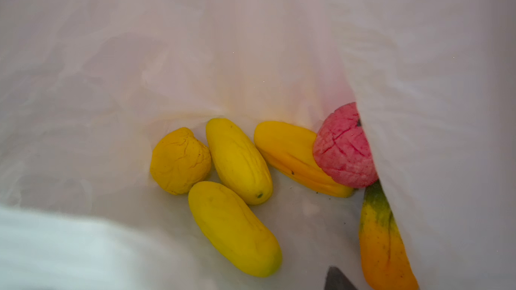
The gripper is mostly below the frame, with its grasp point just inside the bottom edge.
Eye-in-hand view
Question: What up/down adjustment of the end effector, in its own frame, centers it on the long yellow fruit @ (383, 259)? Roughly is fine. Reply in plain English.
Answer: Move 8 centimetres down.

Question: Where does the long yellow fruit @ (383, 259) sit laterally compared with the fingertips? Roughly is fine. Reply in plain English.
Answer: From here, 12 centimetres to the right.

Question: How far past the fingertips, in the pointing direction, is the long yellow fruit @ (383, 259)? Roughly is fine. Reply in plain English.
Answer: 8 centimetres forward.

